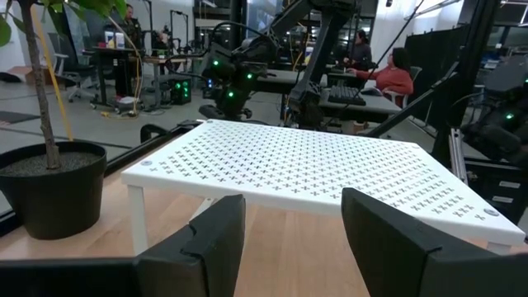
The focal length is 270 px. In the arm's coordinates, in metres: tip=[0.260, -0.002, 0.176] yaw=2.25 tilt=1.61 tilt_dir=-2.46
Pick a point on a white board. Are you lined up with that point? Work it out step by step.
White board: pixel (313, 168)
Where the gripper would land if it went straight down: below the image
Offset right in the image ~ 0.042 m
Offset up in the image ~ 0.159 m
Image right, in the arm's axes = (cos(yaw), sin(yaw)) = (cos(2.25), sin(2.25)) = (-0.628, 0.778)
Image up, in the arm's axes = (-sin(yaw), cos(yaw)) = (-0.778, -0.628)
Move = offset right * image right + offset up * image up = 0.042 * (-0.628, 0.778) + 0.159 * (-0.778, -0.628) = (-0.150, -0.067) m
New position = tip + move = (0.260, -0.002) + (-0.150, -0.067) = (0.110, -0.069) m
Distance to move = sqrt((-0.150)**2 + (-0.067)**2) = 0.164 m
Lined up (within 0.02 m)? 0.164 >= 0.02, so no
